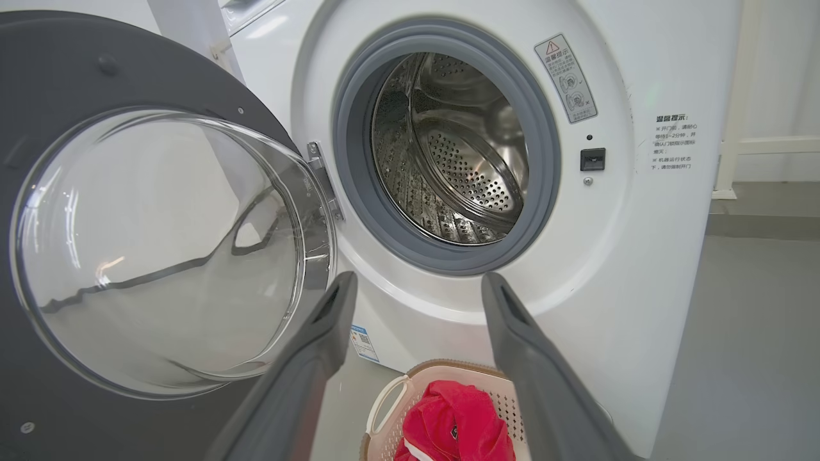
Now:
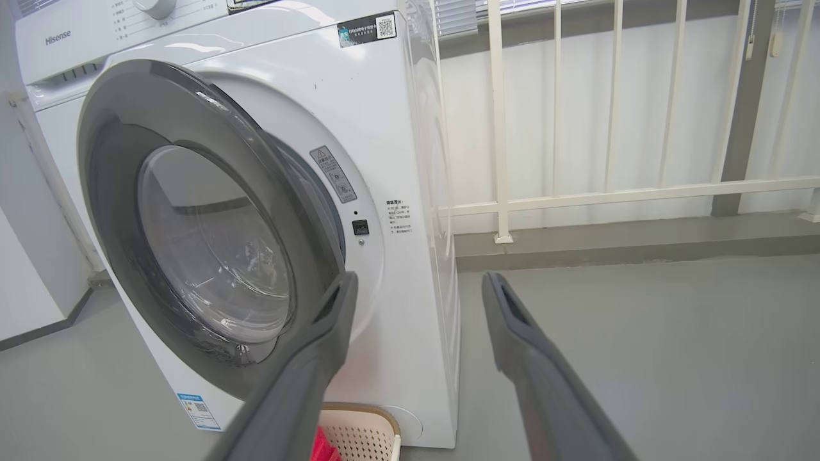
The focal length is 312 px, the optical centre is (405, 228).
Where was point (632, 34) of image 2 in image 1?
out of view
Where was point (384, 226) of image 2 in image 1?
[641, 158]
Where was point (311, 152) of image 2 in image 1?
[537, 47]
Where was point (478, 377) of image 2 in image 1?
[682, 375]
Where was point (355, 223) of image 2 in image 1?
[585, 153]
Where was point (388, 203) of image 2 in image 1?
[659, 121]
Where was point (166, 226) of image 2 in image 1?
[346, 155]
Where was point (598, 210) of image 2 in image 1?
out of view
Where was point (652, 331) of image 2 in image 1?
out of view
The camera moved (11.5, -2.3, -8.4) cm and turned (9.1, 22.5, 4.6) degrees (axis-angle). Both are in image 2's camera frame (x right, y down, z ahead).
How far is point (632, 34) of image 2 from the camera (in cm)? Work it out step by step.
Same point in image 1: out of view, so can't triangulate
Depth by eye ≈ 101.0 cm
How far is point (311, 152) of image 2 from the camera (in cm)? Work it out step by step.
Same point in image 1: (537, 47)
Lens distortion: small
Corrected for the turn = (537, 47) rotated by (-9.1, -22.5, -4.6) degrees = (392, 114)
Disparity in x = 392 − 311 = 81 px
Pixels from centre = 392 − 405 = -13 px
Depth = (focal length × move right − pixels from centre × move ahead) ÷ disparity = (312 × 11.5 − (-13) × (-8.4)) ÷ 81 = (3588 − 109.2) ÷ 81 = 3478.8 ÷ 81 = 42.9 cm
